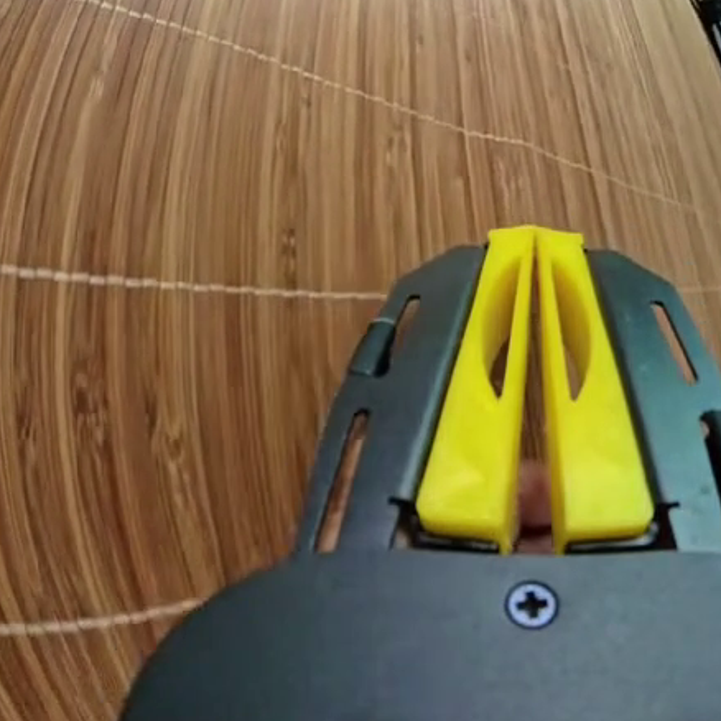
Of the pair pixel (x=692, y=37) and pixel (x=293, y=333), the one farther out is pixel (x=692, y=37).
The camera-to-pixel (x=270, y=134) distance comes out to 13cm.
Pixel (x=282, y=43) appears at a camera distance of 13cm.
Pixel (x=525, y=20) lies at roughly 21cm from the camera.
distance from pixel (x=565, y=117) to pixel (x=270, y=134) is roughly 18cm
